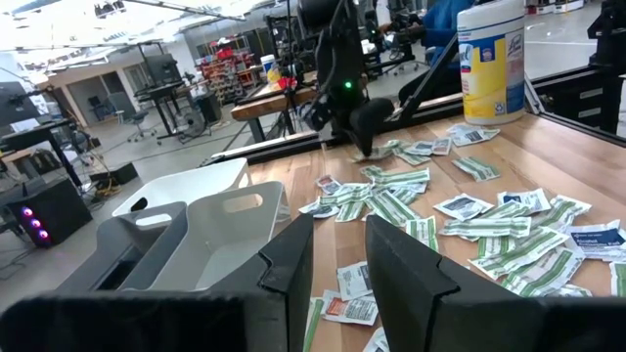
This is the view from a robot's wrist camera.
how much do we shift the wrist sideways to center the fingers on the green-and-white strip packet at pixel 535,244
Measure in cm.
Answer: right 21.0 cm
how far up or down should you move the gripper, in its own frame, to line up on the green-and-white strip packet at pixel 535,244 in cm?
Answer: down 11.3 cm
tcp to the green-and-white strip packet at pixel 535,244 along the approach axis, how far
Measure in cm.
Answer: 17.8 cm
